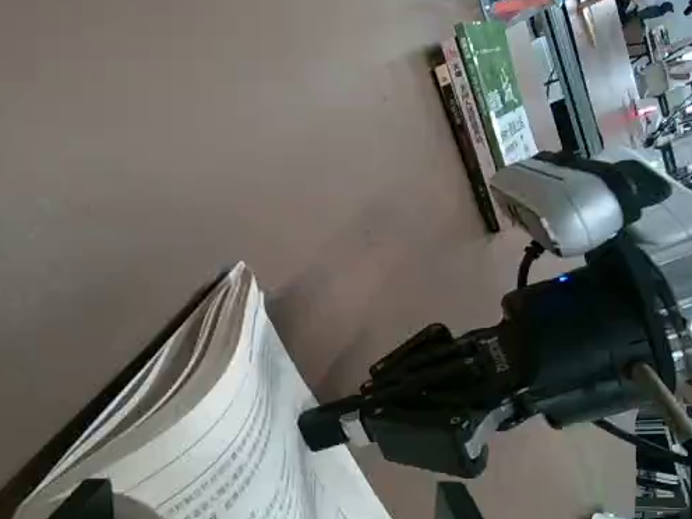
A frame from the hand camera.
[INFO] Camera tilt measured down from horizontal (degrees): 32 deg
